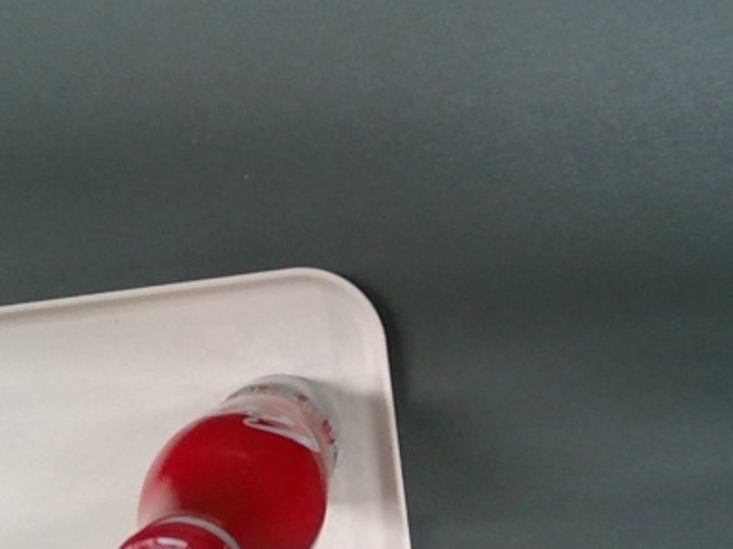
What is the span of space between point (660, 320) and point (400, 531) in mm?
140

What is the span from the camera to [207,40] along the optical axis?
31.1 centimetres

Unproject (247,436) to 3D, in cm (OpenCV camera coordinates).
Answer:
(-3.2, 4.3, 18.9)

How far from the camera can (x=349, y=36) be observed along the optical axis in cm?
31.2

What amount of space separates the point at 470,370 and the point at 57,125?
203mm

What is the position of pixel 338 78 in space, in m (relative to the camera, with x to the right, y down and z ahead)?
(-0.012, -0.081, 0.311)

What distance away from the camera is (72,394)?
302mm

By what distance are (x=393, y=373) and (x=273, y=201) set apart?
0.289 ft

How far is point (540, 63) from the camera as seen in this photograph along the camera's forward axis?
12.34 inches

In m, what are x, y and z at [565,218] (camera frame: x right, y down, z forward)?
(0.082, -0.023, 0.311)

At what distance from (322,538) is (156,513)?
0.146 metres

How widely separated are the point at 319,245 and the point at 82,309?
0.343 ft

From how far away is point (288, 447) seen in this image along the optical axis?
191 mm

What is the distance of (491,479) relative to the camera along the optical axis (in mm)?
305

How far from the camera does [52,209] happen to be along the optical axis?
0.306 metres

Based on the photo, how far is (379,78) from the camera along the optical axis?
312 mm

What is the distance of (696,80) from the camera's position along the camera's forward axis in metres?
0.315

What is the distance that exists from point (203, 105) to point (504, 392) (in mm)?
175
